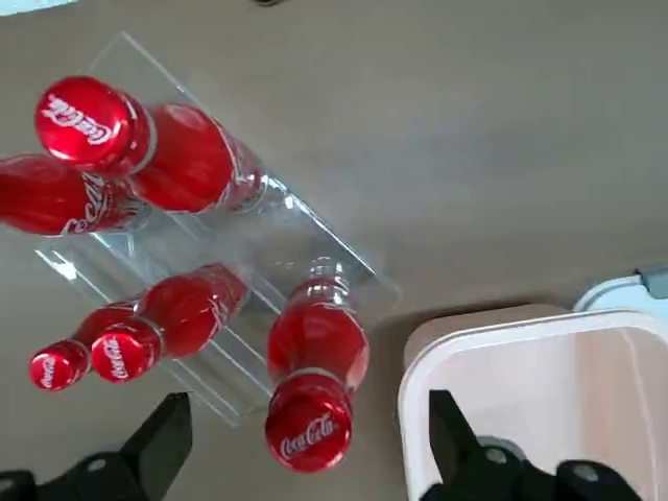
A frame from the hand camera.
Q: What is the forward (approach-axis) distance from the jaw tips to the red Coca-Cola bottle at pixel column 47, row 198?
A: 10 cm.
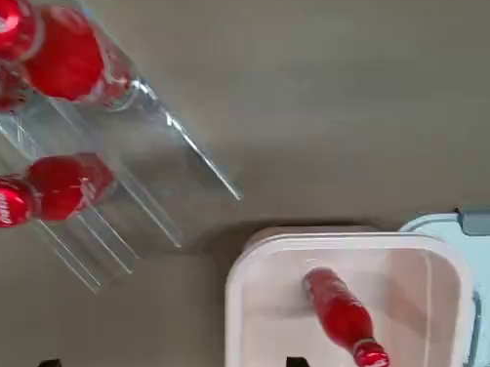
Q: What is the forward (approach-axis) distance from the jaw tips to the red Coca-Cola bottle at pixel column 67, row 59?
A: 6 cm.
